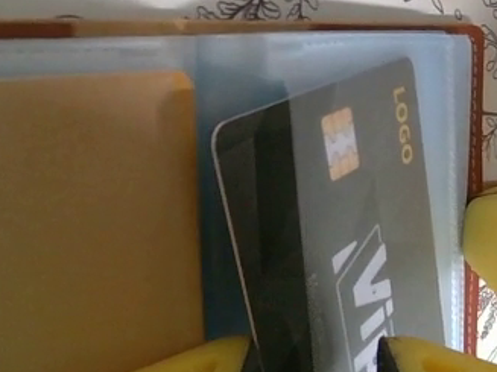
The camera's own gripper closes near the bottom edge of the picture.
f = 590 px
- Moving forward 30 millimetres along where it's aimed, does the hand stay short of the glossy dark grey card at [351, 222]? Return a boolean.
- False
